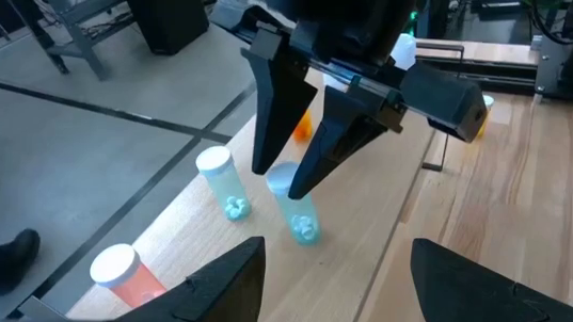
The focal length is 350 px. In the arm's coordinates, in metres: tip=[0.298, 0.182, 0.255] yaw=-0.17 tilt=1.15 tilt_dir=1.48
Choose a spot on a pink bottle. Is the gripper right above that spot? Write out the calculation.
Pink bottle: pixel (121, 273)
Spot straight below the gripper: below the image
Error right in the image ≈ -0.129 m
Error up in the image ≈ 0.041 m
Image right, in the arm's axes = (cos(yaw), sin(yaw)) = (cos(-0.17), sin(-0.17)) = (0.986, -0.169)
Image up, in the arm's axes = (-sin(yaw), cos(yaw)) = (0.169, 0.986)
Move = error right × image right + error up × image up = -0.129 × (0.986, -0.169) + 0.041 × (0.169, 0.986) = (-0.120, 0.062) m
Goal = tip + move = (0.298, 0.182) + (-0.120, 0.062) = (0.178, 0.244) m
Distance to move = √((-0.120)² + 0.062²) = 0.135 m
Lined up (within 0.02 m)? 0.135 ≥ 0.02, so no
